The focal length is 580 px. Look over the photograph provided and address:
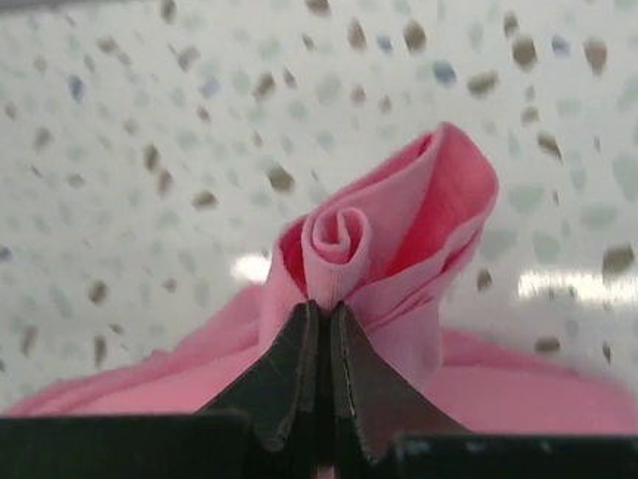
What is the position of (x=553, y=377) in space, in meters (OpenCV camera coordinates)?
(0.132, 0.078, 0.323)

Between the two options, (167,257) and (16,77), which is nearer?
(167,257)

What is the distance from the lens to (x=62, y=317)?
46.3cm

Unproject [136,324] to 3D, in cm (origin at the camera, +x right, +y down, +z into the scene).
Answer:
(-13.6, 6.4, 43.6)

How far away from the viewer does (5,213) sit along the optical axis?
498 mm

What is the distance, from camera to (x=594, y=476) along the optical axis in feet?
0.102

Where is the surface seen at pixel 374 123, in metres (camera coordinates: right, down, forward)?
(0.037, -0.076, 0.385)

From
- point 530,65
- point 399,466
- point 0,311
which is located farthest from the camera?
point 0,311

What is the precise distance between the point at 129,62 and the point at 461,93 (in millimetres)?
266

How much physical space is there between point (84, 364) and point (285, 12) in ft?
0.999

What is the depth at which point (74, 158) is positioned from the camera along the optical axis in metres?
0.476

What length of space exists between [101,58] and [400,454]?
50.6 cm

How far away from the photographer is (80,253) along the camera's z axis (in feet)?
1.519

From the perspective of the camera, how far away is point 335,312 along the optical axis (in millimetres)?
136

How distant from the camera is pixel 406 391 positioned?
0.290ft

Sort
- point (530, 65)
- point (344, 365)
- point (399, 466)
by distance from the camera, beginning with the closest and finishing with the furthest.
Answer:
point (399, 466) → point (344, 365) → point (530, 65)

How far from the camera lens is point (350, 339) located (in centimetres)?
11.4

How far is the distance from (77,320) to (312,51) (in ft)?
0.895

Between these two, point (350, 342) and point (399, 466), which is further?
point (350, 342)

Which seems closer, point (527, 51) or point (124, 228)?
point (527, 51)

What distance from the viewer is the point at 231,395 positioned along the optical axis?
0.088 m

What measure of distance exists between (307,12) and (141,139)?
160 mm

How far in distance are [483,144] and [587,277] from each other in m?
0.100
